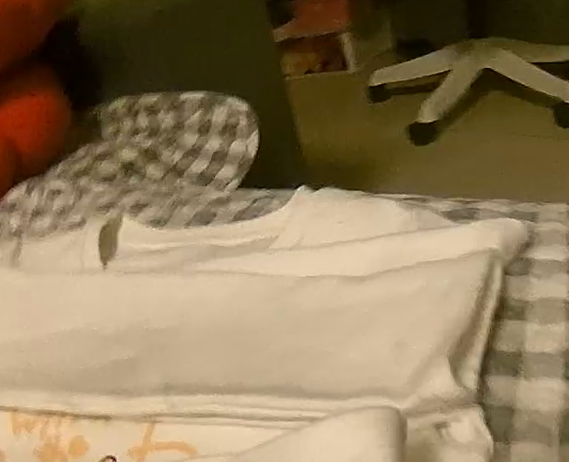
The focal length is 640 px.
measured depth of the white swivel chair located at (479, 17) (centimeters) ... 150.6
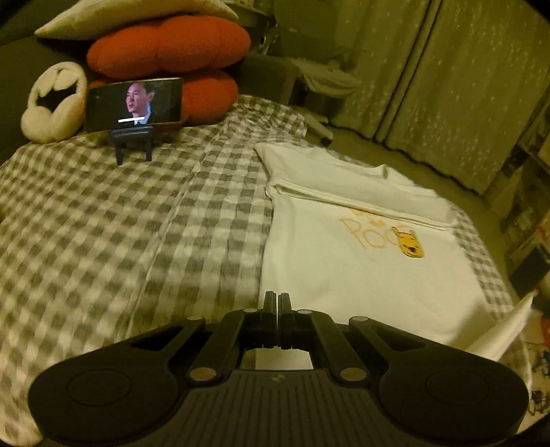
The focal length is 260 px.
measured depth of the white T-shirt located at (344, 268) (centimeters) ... 28.8
